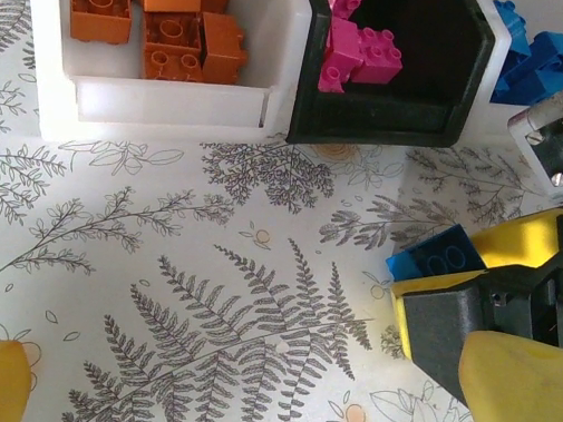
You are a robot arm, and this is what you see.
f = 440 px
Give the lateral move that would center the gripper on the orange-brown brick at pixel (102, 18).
Left: 2.9 inches
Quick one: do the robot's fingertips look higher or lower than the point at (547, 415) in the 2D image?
Higher
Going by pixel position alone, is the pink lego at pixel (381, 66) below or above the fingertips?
Above
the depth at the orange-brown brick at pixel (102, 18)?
About 9.1 inches
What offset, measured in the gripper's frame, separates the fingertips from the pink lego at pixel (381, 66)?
Right: 3.8 inches, then up: 1.0 inches, then forward: 9.3 inches
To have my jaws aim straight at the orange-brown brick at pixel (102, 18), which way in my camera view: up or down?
Up
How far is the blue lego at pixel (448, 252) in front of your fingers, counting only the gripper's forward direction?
About 5.5 inches
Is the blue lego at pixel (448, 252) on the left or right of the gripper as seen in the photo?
Right
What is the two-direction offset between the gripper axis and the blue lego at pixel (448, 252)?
Right: 4.7 inches, then down: 2.4 inches
